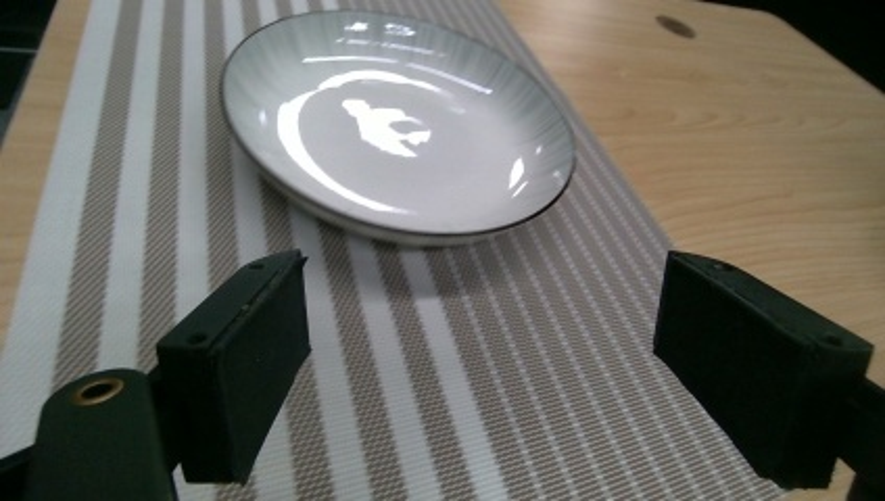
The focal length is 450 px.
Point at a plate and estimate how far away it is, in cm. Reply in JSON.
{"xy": [395, 124], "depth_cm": 25.9}
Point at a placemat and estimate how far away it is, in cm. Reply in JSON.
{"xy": [487, 391], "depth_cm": 17.7}
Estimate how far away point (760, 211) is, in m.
0.309
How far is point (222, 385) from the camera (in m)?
0.066
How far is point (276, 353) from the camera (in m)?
0.084
